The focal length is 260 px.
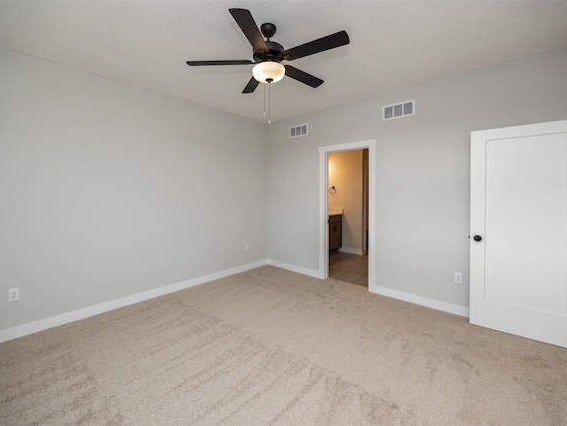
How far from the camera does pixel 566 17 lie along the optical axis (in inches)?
81.0

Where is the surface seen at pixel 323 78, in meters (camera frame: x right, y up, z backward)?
(0.47, 1.59, -3.10)

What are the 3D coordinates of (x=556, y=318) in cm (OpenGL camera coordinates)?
(252, -97, -242)

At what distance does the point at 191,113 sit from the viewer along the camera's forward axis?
3900 millimetres

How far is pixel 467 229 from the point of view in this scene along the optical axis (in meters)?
2.98

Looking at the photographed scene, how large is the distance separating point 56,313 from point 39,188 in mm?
1334

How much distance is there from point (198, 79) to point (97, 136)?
1350mm

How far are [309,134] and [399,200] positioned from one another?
1.84m

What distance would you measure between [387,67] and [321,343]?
293cm

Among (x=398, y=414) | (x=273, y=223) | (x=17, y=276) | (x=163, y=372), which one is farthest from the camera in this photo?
(x=273, y=223)

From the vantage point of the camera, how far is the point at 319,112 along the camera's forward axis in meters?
4.26

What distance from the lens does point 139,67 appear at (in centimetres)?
284

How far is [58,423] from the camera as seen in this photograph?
62.9 inches

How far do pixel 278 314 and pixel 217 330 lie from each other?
2.37 feet

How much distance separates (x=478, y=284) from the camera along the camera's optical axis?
9.10ft

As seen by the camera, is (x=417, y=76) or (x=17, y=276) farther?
(x=417, y=76)

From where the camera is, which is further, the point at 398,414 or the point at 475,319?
the point at 475,319

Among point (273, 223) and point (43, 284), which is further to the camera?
point (273, 223)

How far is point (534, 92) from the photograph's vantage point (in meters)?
2.60

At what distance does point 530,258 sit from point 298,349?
240 centimetres

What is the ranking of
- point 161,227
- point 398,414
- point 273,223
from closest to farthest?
point 398,414 < point 161,227 < point 273,223

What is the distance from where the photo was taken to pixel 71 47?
2.47 metres

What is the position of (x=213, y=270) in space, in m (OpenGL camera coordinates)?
(-1.14, -0.95, -4.28)
